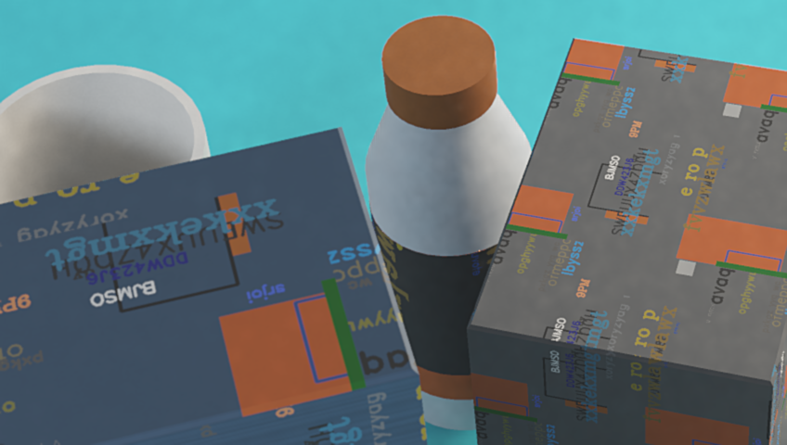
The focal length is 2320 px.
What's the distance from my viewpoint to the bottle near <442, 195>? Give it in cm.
62.0

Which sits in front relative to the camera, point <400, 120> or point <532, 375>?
point <532, 375>

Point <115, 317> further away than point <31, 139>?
no

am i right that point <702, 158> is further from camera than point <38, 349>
yes

